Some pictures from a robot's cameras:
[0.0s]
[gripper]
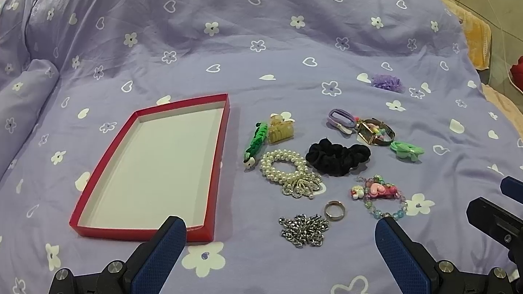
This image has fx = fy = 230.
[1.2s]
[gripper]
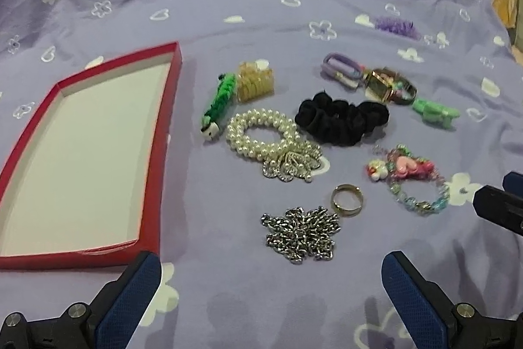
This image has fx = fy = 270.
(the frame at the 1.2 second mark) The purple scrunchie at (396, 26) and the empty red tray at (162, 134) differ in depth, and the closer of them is the empty red tray.
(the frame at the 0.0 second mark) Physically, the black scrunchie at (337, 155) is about 8.0 cm in length.
